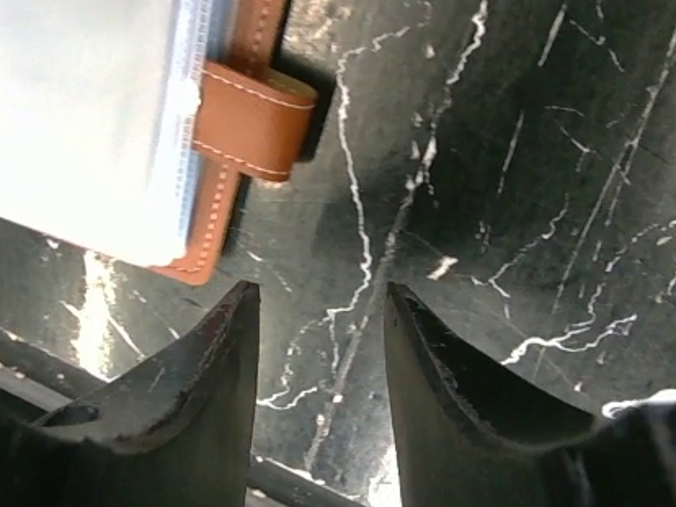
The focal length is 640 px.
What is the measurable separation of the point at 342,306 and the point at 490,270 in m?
0.041

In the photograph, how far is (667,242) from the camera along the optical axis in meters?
0.138

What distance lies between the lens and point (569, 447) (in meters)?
0.043

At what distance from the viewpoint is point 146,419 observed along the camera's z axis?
76 mm

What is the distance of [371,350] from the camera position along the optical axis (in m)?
0.176

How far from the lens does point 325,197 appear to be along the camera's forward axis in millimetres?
159

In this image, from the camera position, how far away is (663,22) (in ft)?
0.389

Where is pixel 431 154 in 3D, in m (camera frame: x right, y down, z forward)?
(0.021, -0.023, 0.145)

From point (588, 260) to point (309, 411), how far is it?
0.093m

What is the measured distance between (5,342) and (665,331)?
209 millimetres

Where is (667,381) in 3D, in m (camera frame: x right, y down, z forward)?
(0.078, 0.030, 0.152)

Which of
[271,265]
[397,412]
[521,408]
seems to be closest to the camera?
[521,408]

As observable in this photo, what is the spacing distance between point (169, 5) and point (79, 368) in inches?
5.39

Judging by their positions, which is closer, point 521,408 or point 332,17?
point 521,408

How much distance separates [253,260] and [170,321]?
3.9 centimetres

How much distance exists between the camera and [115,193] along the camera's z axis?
15.4 cm

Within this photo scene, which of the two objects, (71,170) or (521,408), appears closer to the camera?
(521,408)

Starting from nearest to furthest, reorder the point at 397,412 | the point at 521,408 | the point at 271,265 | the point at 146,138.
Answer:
the point at 521,408, the point at 397,412, the point at 146,138, the point at 271,265

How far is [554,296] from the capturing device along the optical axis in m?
0.152

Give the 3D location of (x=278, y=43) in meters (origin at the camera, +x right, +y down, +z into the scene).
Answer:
(-0.014, -0.048, 0.144)

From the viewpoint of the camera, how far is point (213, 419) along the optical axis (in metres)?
0.088

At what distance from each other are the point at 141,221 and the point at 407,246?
2.59 inches
